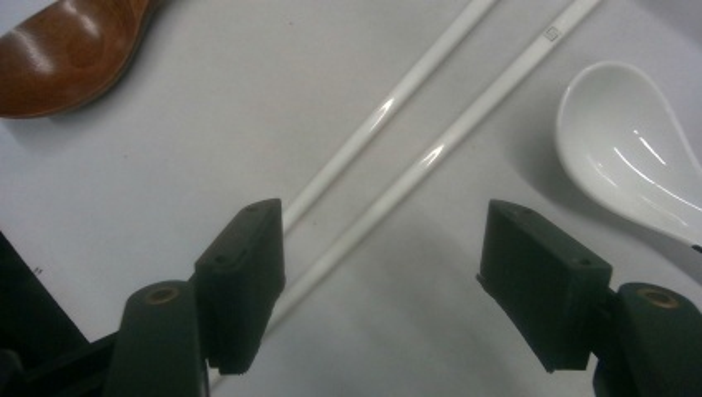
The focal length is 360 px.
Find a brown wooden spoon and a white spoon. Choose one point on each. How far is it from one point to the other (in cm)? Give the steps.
Brown wooden spoon: at (67, 50), depth ≈ 13.1 cm
White spoon: at (628, 157), depth ≈ 11.7 cm
Difference across the image ≈ 20.0 cm
Depth difference = 13.1 − 11.7 = 1.4 cm
Straight-line distance = √(difference across the image² + depth difference²) = √(20.0² + 1.4²) = 20.0 cm
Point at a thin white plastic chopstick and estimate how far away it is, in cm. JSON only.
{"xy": [396, 103], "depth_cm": 13.9}
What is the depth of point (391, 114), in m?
0.138
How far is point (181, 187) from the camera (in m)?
0.139
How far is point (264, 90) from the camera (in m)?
0.142
